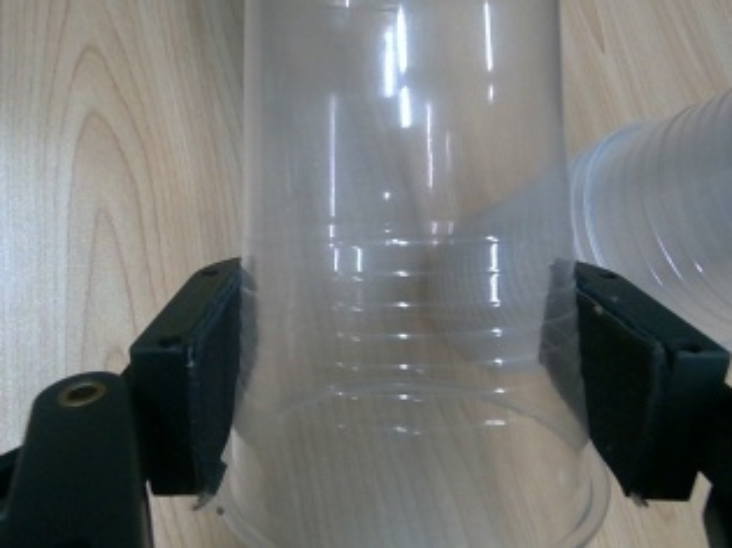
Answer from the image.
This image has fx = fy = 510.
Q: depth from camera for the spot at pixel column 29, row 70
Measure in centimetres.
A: About 18.0 cm.
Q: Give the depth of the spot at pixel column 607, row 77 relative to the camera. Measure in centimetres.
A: About 29.9 cm.
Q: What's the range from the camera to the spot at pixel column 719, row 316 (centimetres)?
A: About 12.8 cm.
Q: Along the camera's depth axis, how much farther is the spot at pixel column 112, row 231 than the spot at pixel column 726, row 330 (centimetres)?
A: About 4.6 cm.
